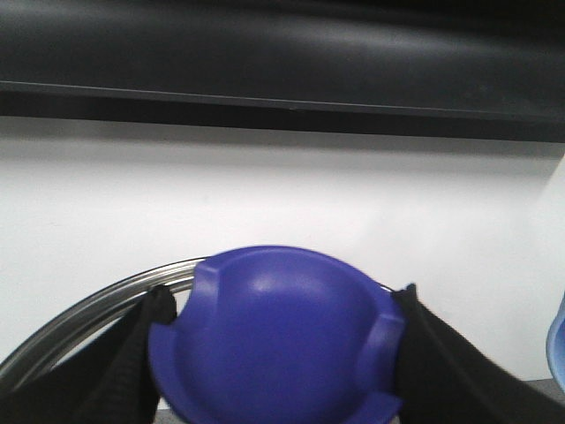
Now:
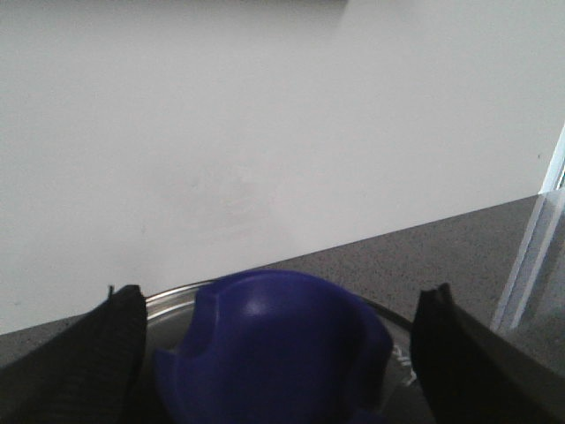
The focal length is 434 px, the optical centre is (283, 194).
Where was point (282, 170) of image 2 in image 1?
[477, 306]
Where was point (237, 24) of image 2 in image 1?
[456, 193]
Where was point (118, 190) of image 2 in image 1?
hidden
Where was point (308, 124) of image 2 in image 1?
[505, 271]
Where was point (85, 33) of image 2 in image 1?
[352, 200]
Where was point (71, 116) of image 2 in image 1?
[331, 253]
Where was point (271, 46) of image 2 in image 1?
[481, 209]
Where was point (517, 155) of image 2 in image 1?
out of view
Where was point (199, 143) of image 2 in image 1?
[412, 279]
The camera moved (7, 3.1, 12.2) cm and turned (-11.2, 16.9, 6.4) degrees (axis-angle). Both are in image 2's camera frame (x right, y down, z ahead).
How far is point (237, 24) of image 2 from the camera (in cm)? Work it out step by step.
Same point in image 1: (456, 193)
Lens distortion: small
Corrected for the turn = (456, 193) rotated by (11.2, -16.9, -6.4) degrees = (316, 98)
Parallax in x = 316 − 237 = 79 px
Pixels from centre = 316 − 283 = 33 px
Depth = (focal length × move right − pixels from centre × move ahead) ÷ parallax = (434 × 7 − 33 × 12.2) ÷ 79 = (3038 − 402.6) ÷ 79 = 2635.4 ÷ 79 = 33.4 cm
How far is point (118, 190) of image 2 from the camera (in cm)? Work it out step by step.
Same point in image 1: hidden, so can't triangulate
Estimated depth ≈ 35.0 cm
